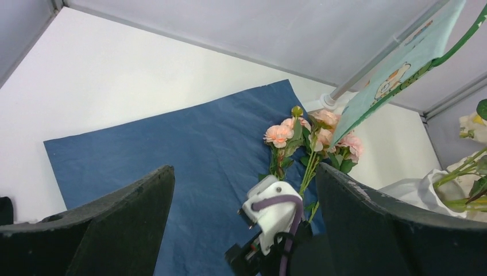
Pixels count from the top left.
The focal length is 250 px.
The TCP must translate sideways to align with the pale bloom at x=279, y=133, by seventy-five millimetres right.
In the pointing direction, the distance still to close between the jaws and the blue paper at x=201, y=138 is two hundred fifty-eight millimetres.
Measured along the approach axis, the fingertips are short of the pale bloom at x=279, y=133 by two hundred seventy-one millimetres.
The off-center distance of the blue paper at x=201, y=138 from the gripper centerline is ninety-three millimetres left.
